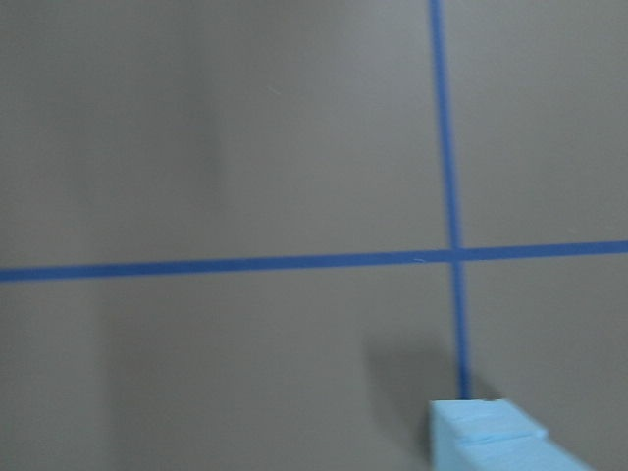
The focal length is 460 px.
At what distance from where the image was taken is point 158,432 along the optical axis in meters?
0.36

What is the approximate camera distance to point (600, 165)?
38.1 centimetres

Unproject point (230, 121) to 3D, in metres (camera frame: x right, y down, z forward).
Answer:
(-0.066, -0.091, 0.358)

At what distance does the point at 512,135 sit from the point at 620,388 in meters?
0.23

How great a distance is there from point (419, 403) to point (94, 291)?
10.86 inches

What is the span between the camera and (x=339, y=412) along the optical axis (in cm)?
37.2

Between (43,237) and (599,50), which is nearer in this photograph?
(43,237)

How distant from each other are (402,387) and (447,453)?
0.191 feet

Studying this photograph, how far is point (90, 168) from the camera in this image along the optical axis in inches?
13.84

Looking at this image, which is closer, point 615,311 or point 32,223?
point 32,223

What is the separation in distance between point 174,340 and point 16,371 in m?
0.12

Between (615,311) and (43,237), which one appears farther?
(615,311)

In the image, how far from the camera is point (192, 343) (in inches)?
14.24

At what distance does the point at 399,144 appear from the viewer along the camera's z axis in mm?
368

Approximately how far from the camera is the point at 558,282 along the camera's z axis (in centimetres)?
38.1

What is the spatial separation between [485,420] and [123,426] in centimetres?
28.0

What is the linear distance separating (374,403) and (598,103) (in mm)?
311

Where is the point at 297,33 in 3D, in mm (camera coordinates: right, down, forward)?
(-13, -161, 359)

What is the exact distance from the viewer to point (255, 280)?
364 millimetres

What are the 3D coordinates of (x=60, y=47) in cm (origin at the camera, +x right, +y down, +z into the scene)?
(-19.4, -14.5, 34.7)

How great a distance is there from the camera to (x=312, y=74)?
0.36 meters
